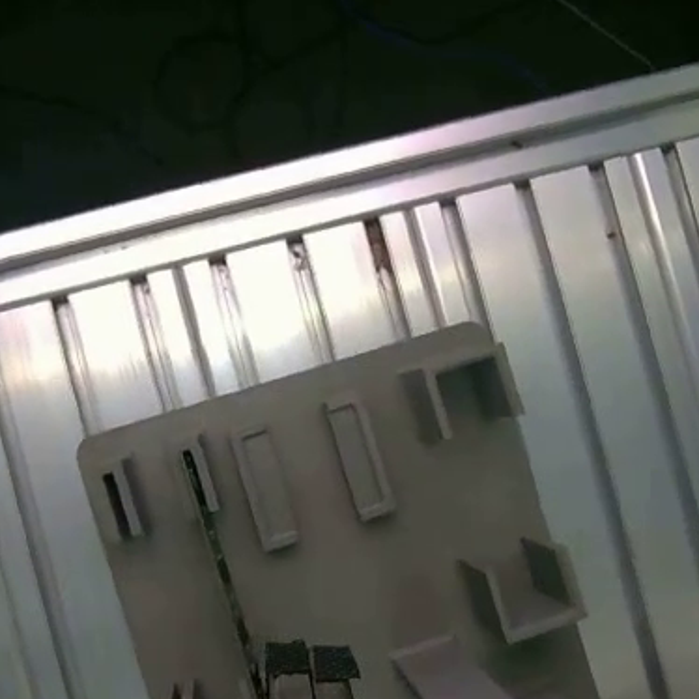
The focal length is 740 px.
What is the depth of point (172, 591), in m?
0.351
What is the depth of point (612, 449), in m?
0.370
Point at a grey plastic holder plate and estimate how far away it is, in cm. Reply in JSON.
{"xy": [370, 501], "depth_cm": 34.7}
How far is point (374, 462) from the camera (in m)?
0.346
